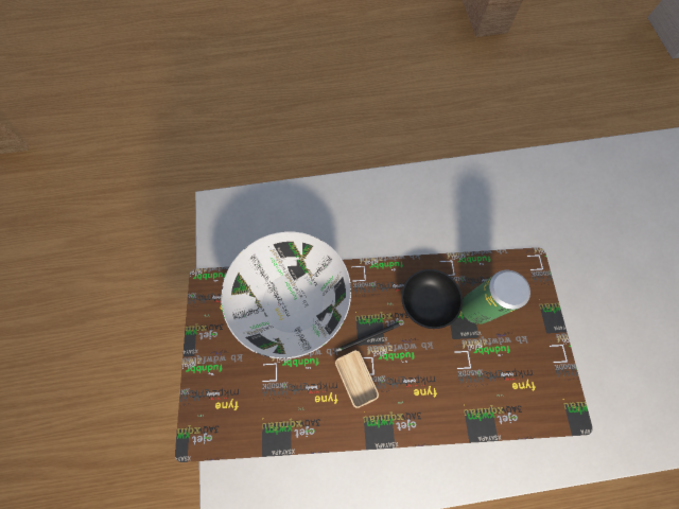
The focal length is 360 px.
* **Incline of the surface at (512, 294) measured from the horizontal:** 0°
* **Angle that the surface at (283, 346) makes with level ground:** 56°
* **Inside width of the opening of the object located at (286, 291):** 19 centimeters
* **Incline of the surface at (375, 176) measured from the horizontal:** 0°
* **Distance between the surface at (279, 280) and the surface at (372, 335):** 18 centimeters
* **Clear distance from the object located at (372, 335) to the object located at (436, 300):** 2 centimeters
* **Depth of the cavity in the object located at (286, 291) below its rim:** 7 centimeters
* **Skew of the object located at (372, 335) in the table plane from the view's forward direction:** 69°
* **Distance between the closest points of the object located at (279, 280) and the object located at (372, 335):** 4 centimeters
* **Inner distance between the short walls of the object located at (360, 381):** 7 centimeters
